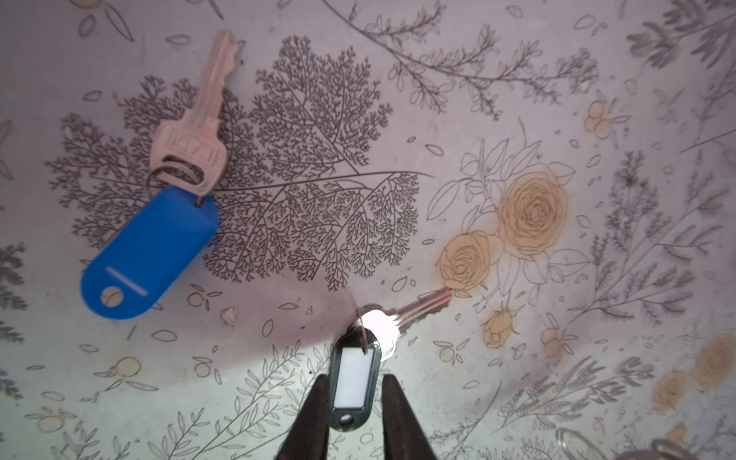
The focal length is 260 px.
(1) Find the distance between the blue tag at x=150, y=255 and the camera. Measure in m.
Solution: ~0.09 m
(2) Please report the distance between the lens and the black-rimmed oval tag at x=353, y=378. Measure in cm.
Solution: ~12 cm
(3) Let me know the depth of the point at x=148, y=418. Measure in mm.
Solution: ~105 mm
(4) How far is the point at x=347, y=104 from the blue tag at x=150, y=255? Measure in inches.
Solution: ~3 in
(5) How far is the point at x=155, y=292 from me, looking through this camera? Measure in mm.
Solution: ~89 mm
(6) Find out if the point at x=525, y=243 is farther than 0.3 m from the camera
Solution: no
